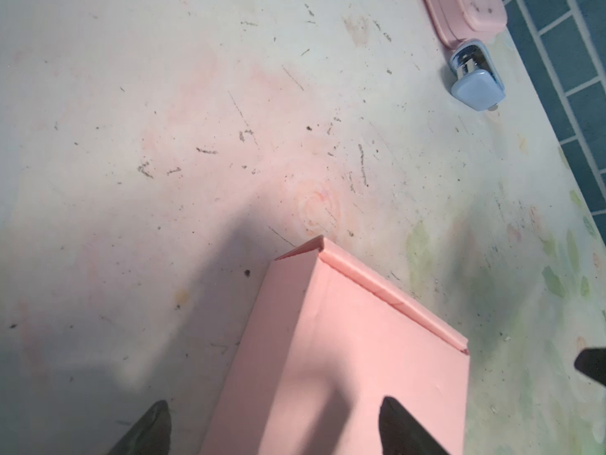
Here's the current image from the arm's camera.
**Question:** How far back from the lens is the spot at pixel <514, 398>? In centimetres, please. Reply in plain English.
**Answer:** Measured from the camera, the spot at pixel <514, 398> is 24.4 centimetres away.

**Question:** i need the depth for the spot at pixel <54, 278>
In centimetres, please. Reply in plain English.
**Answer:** Relative to the camera, the spot at pixel <54, 278> sits at a depth of 9.3 centimetres.

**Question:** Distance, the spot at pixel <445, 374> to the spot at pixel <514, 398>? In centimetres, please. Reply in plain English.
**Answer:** Straight-line distance, the spot at pixel <445, 374> to the spot at pixel <514, 398>: 16.5 centimetres.

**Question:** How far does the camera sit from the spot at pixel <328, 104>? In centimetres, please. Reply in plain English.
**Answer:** The z-distance from the camera to the spot at pixel <328, 104> is 19.6 centimetres.

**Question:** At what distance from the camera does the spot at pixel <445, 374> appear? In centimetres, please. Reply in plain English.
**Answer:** In this image, the depth of the spot at pixel <445, 374> is roughly 13.8 centimetres.

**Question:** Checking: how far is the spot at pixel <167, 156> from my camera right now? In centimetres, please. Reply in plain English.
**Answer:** The range from the camera to the spot at pixel <167, 156> is 12.7 centimetres.

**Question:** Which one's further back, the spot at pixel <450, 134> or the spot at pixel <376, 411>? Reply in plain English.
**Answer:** When the spot at pixel <450, 134> and the spot at pixel <376, 411> are compared by camera distance, the farther is the spot at pixel <450, 134>.

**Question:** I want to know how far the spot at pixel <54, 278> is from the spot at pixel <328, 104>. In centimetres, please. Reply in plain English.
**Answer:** The direct distance between the spot at pixel <54, 278> and the spot at pixel <328, 104> works out to 17.5 centimetres.

